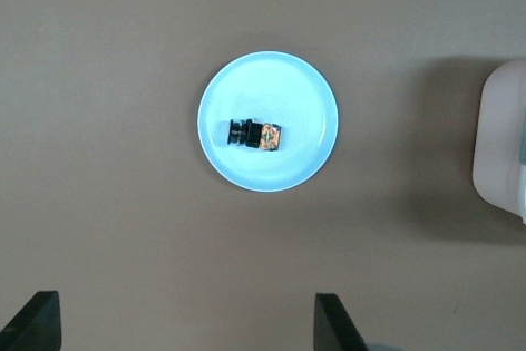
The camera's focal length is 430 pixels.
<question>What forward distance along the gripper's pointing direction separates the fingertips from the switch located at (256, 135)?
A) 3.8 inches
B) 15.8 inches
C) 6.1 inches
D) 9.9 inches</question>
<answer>B</answer>
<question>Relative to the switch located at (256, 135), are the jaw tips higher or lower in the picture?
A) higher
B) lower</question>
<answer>B</answer>
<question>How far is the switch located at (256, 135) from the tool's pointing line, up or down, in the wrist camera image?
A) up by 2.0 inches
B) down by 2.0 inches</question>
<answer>A</answer>
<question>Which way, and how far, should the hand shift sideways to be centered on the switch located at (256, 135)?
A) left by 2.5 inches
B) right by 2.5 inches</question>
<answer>B</answer>
